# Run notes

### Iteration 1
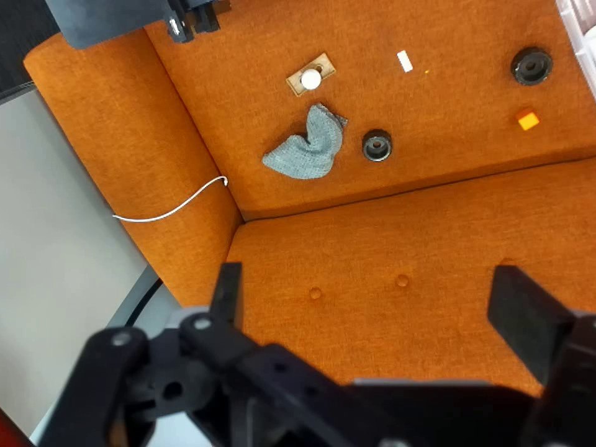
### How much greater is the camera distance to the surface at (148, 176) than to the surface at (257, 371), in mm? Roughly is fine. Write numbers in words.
Eight hundred forty-six millimetres.

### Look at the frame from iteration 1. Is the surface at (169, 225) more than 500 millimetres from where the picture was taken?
Yep.

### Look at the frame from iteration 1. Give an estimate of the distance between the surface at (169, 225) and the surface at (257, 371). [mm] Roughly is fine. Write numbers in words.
Nine hundred fifty-nine millimetres.


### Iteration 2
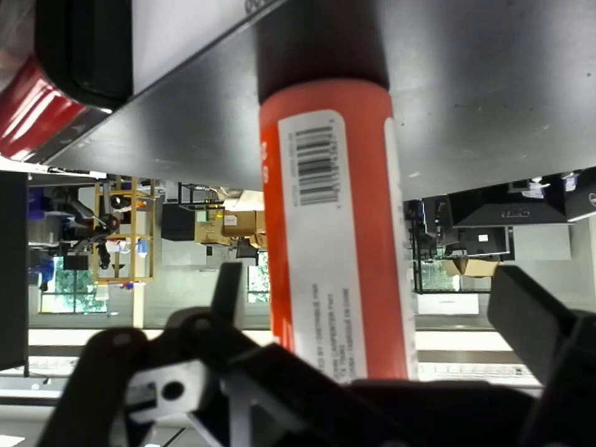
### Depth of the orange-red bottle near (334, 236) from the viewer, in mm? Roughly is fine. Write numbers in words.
One hundred forty-one millimetres.


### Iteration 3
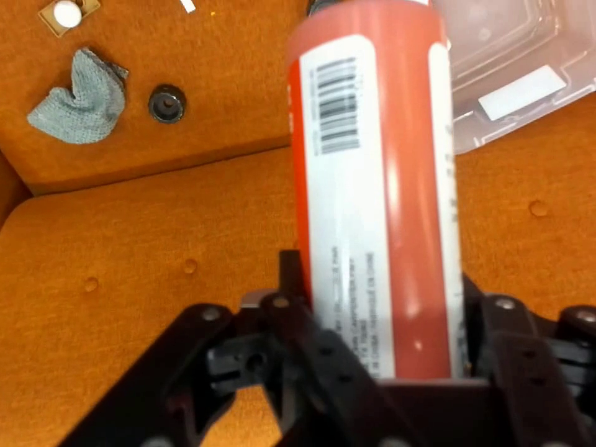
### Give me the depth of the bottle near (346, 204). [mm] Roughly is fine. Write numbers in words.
One hundred twenty-six millimetres.


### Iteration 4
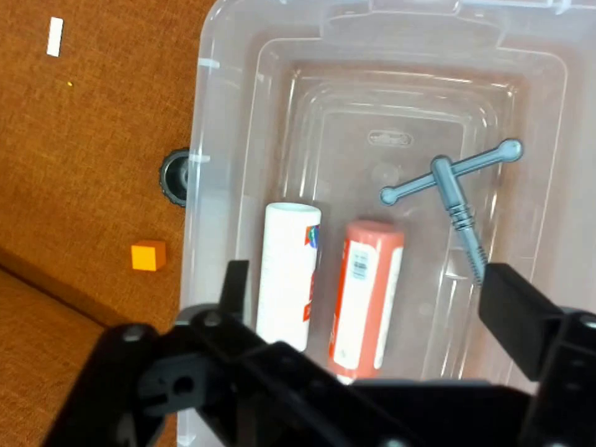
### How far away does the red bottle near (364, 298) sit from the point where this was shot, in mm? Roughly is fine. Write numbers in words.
Four hundred thirty-one millimetres.

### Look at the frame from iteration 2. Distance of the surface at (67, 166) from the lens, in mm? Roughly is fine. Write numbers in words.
Two hundred twenty-nine millimetres.

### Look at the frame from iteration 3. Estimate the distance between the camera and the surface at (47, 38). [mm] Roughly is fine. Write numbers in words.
Seven hundred twenty-three millimetres.

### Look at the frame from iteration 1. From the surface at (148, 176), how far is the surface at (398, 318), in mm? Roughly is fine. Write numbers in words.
Five hundred seventy millimetres.

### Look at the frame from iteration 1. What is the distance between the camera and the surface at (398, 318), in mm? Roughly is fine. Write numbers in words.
Eight hundred thirty-five millimetres.

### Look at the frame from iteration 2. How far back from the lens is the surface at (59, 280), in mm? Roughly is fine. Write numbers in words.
Five thousand one hundred thirty-three millimetres.

